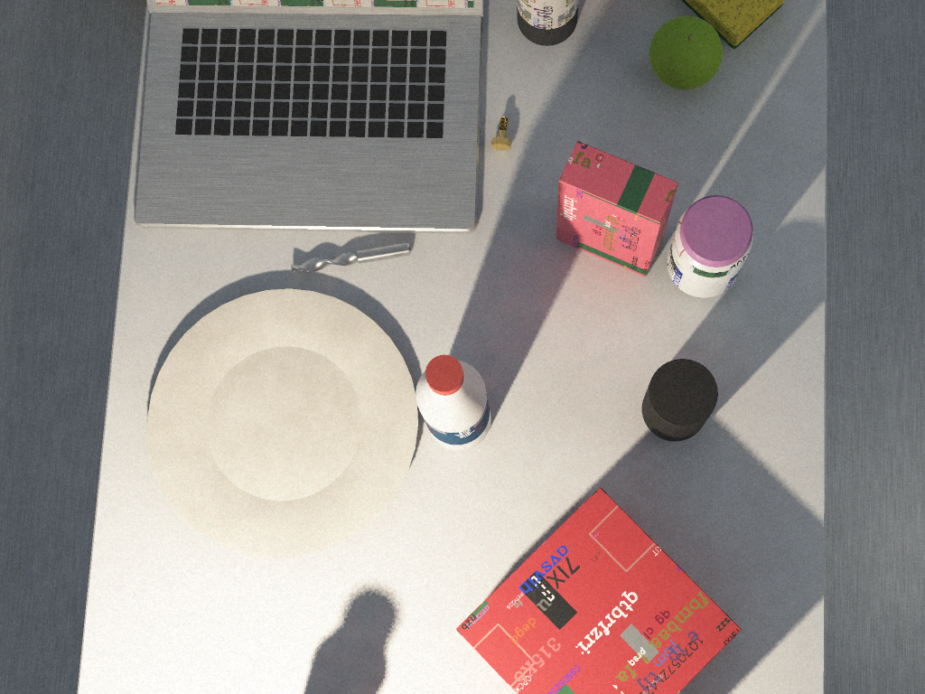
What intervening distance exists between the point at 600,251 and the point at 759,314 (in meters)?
0.162

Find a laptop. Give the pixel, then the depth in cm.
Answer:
(312, 116), 148.1 cm

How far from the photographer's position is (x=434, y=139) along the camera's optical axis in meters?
1.471

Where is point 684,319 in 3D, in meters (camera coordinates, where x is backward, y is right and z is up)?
(-1.435, 0.210, 0.026)

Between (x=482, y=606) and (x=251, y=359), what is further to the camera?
(x=251, y=359)

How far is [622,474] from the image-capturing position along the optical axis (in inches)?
55.40

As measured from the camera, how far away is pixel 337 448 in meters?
1.422

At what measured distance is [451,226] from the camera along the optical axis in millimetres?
1452

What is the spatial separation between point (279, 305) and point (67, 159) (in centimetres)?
116.9

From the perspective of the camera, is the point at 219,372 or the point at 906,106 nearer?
the point at 219,372

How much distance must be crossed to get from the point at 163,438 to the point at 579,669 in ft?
1.460

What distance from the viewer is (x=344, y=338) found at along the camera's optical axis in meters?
1.436

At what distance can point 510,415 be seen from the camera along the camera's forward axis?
1.424 m

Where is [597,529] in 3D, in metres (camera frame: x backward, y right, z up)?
(-1.319, 0.118, -0.159)

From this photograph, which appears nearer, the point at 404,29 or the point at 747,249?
the point at 747,249

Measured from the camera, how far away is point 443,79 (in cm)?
148.2

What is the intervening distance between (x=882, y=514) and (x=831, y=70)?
0.719 m

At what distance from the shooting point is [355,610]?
54.87 inches
